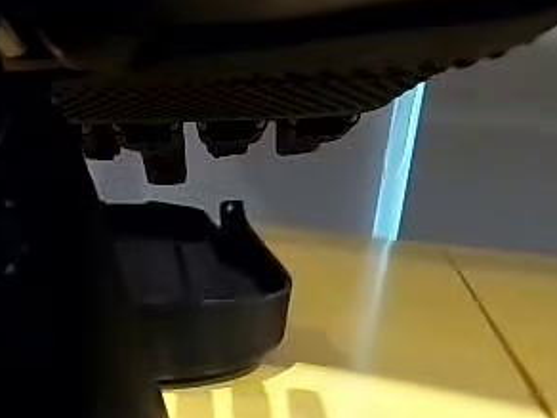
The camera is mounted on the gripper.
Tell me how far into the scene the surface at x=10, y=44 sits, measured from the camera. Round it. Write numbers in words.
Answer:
Six centimetres.
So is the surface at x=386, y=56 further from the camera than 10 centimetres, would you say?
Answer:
No.
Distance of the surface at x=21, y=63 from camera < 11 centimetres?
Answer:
Yes.
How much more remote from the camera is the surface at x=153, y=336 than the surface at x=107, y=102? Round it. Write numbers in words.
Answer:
Fifteen centimetres.
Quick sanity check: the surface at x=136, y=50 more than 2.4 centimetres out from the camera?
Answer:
Yes.
